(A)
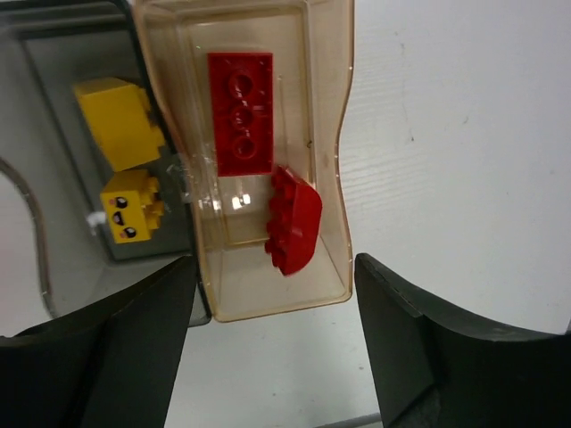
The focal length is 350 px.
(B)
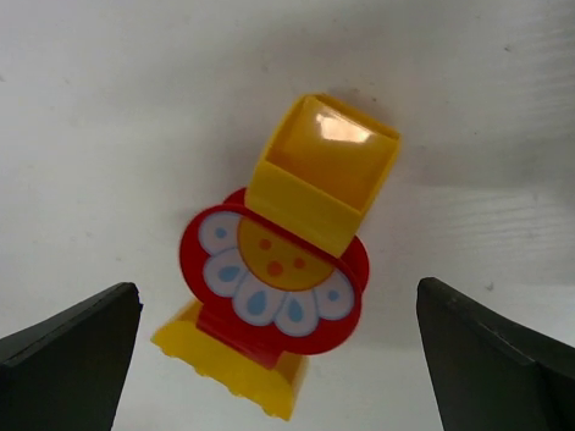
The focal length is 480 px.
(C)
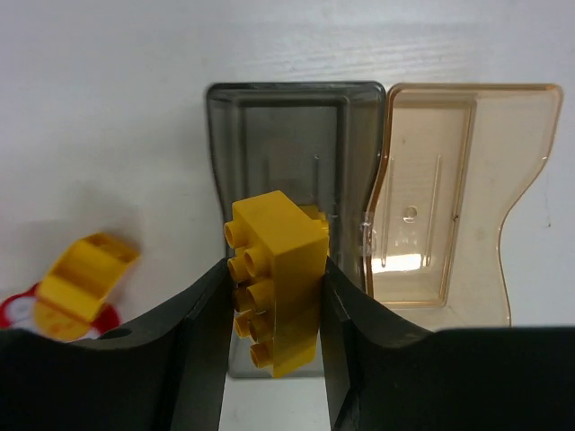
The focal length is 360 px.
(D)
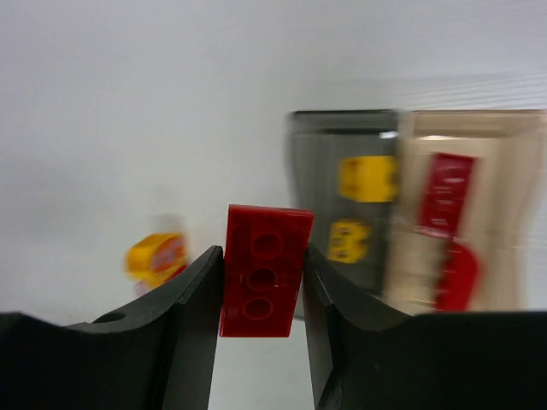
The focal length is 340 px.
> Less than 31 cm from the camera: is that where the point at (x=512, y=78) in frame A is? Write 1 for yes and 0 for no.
1
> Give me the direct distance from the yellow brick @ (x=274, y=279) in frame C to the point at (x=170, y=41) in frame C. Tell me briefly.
Around 16.7 cm, point to point.
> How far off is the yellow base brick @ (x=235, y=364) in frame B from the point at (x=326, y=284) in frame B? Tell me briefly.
roughly 5.9 cm
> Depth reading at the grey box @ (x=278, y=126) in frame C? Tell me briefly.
22.2 cm.
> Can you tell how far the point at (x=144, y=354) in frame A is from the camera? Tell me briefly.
Maybe 9.7 cm.
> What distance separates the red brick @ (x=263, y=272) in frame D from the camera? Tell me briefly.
The red brick @ (x=263, y=272) in frame D sits about 13.5 cm away.
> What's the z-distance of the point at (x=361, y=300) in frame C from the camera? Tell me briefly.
Roughly 9.5 cm from the viewpoint.
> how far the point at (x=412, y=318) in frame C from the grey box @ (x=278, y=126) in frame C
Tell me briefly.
It comes to 17.5 cm.
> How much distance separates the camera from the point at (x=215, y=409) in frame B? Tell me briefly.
Approximately 29.0 cm.
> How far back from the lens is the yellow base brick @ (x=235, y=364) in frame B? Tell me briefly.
That's 18.3 cm.
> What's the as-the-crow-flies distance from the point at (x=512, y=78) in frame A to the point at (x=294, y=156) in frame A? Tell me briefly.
Around 14.8 cm.
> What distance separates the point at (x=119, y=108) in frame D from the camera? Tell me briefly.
38.6 cm, roughly.
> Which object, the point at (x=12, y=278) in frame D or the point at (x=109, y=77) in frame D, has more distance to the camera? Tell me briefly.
That would be the point at (x=12, y=278) in frame D.
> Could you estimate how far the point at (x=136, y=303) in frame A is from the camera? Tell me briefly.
I'd say 9.4 cm.
